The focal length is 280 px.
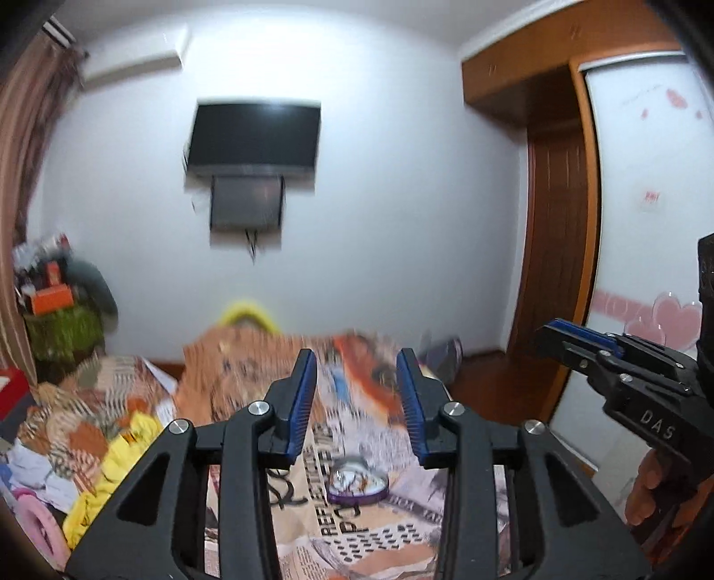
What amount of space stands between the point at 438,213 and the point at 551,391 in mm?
1276

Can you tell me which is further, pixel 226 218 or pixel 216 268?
pixel 216 268

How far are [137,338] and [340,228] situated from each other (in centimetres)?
144.2

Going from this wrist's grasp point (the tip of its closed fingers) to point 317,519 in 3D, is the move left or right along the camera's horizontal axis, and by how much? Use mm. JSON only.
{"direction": "left", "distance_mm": 57}

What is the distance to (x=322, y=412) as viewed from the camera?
0.618 m

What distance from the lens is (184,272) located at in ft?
4.283

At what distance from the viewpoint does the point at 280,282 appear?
58.99 inches

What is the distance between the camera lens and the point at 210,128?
1119mm

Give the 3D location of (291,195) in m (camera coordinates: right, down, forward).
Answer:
(-0.361, -0.503, 1.410)

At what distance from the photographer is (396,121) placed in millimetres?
1486

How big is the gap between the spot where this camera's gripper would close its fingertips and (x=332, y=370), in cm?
76.0

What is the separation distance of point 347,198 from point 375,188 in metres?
0.182

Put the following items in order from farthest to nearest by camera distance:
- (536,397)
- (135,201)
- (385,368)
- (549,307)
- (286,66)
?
(549,307), (536,397), (286,66), (135,201), (385,368)

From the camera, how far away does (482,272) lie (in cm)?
193.1

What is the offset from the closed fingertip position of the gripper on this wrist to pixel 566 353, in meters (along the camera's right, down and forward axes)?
(0.139, 0.009, 0.009)

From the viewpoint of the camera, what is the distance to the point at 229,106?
1121mm

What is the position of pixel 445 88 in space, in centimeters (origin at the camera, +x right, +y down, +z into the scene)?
(62.7, -143.3, 151.8)

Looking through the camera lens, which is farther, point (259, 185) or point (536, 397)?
point (536, 397)

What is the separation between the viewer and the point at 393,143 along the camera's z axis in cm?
151.4

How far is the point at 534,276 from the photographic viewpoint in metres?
1.823

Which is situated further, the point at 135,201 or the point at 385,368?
the point at 135,201

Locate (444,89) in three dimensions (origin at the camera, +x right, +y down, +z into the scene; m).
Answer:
(0.618, -1.422, 1.519)

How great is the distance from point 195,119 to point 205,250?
740 mm

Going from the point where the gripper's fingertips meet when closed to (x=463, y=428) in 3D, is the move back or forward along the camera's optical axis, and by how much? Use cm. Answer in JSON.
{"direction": "back", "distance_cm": 6.3}

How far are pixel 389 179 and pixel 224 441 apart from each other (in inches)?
65.51

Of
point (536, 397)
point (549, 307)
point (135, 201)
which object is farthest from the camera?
point (549, 307)

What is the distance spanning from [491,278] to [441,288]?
1.647 feet
